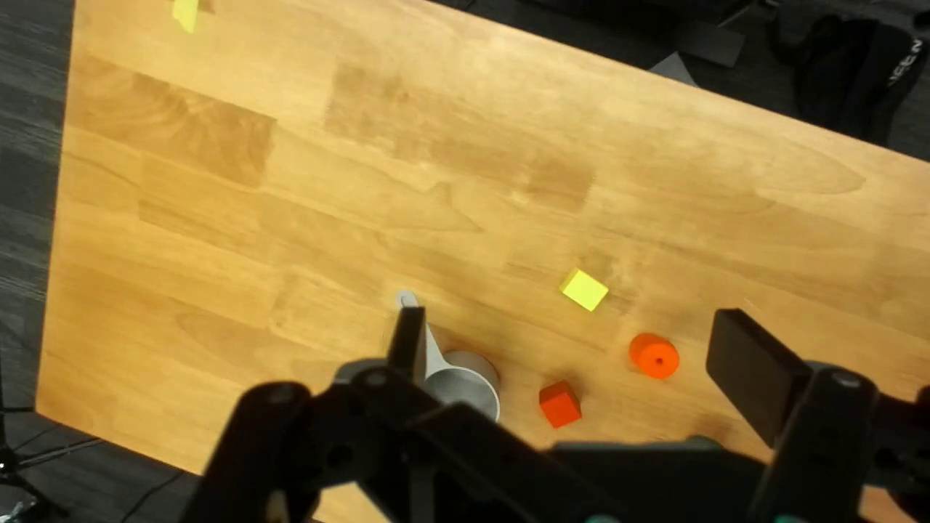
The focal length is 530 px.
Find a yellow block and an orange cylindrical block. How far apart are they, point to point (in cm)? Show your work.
Yellow block: at (583, 288), depth ≈ 50.5 cm
Orange cylindrical block: at (654, 354), depth ≈ 49.8 cm
Difference across the image ≈ 9.0 cm
Depth difference = 50.5 − 49.8 = 0.7 cm
Distance = √(difference across the image² + depth difference²) = √(9.0² + 0.7²) = 9.0 cm
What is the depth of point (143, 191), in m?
0.581
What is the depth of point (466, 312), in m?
0.558
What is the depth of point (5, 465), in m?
1.344
